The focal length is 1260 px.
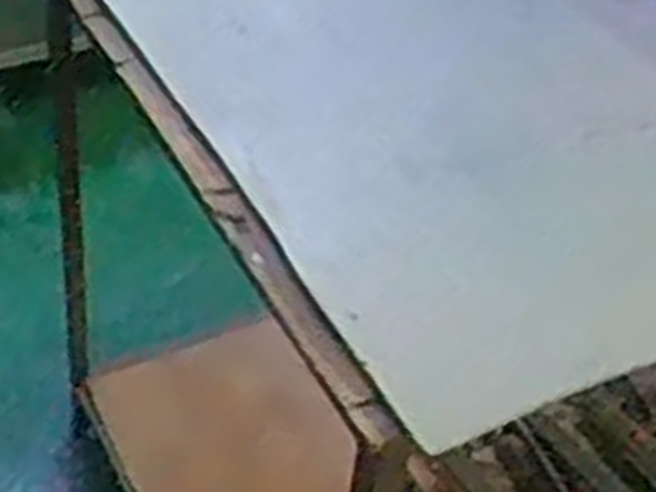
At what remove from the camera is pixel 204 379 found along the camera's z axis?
1.817m

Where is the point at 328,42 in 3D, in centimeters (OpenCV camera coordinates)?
(0.1, -23.4, 144.7)

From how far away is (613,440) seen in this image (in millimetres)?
1785

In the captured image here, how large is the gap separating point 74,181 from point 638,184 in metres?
0.785

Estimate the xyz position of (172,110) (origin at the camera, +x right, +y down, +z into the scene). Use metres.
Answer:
(-0.144, -0.125, 1.160)

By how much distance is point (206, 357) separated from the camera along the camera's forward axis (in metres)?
1.809

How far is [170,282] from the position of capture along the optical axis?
1.782 meters

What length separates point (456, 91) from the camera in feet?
4.905

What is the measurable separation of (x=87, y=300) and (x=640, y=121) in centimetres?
84.1

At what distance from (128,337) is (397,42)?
24.28 inches

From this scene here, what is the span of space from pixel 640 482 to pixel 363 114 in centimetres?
64.2

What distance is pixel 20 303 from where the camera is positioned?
1.846 meters

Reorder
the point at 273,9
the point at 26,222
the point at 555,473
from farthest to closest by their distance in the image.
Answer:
the point at 26,222 > the point at 555,473 > the point at 273,9

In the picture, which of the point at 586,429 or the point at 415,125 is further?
the point at 586,429

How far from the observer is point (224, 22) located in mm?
1384

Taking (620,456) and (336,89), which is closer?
(336,89)

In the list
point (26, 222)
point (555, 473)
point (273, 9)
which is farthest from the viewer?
point (26, 222)

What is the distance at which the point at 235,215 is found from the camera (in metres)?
1.060

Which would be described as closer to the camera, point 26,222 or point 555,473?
point 555,473

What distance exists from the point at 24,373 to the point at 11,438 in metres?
0.097

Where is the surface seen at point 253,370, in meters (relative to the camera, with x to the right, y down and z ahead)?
(-0.107, 0.178, 1.809)

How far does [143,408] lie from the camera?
1837mm

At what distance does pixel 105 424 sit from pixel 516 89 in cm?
77.9
